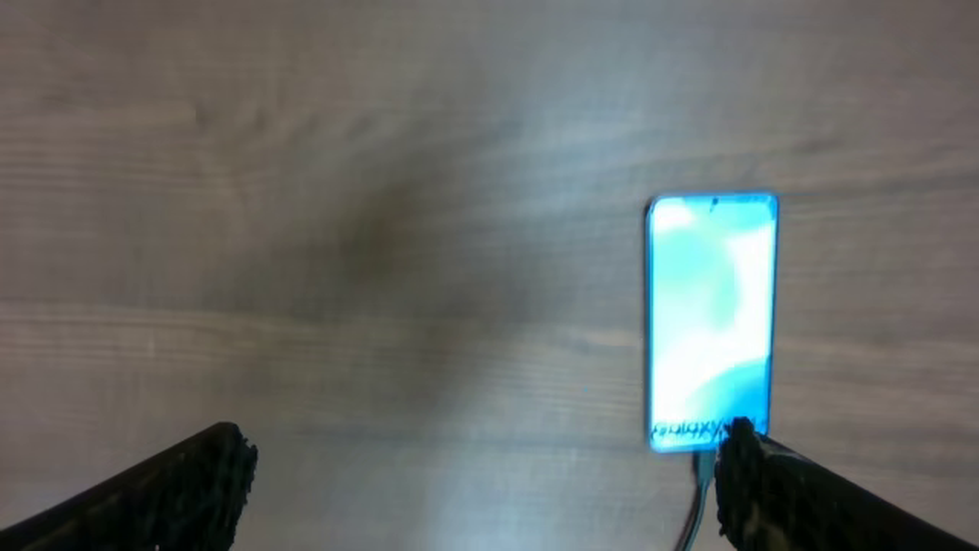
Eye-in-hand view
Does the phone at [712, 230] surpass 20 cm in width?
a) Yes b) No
b)
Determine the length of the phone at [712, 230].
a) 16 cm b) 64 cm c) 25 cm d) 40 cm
a)
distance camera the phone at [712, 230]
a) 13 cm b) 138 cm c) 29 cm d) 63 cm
c)
